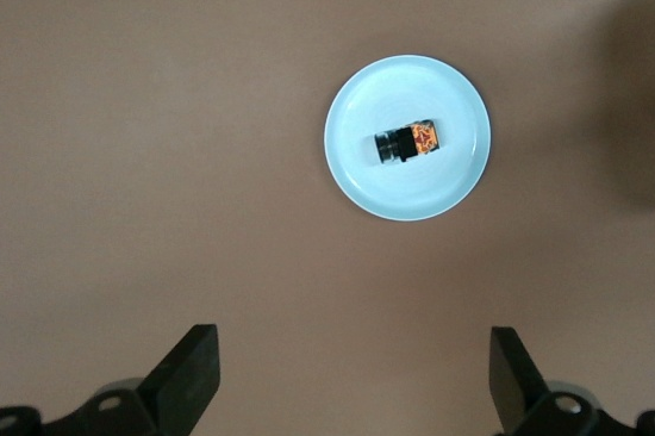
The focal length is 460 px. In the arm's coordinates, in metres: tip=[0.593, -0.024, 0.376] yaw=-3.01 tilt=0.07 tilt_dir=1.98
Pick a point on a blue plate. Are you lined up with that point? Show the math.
Blue plate: at (399, 91)
Where the gripper would land: (368, 180)
Offset right in the picture: about 0.037 m
Offset up in the picture: about 0.102 m
Picture right, in the arm's axes = (cos(yaw), sin(yaw)) = (cos(-3.01), sin(-3.01)) = (-0.991, -0.131)
Picture up, in the arm's axes = (-sin(yaw), cos(yaw)) = (0.131, -0.991)
Move = offset right * picture right + offset up * picture up = 0.037 * (-0.991, -0.131) + 0.102 * (0.131, -0.991) = (-0.023, -0.106) m
Target = tip + move = (0.593, -0.024) + (-0.023, -0.106) = (0.570, -0.130) m
Length of the move = sqrt((-0.023)^2 + (-0.106)^2) = 0.108 m
Lined up (within 0.02 m)? 0.108 >= 0.02, so no
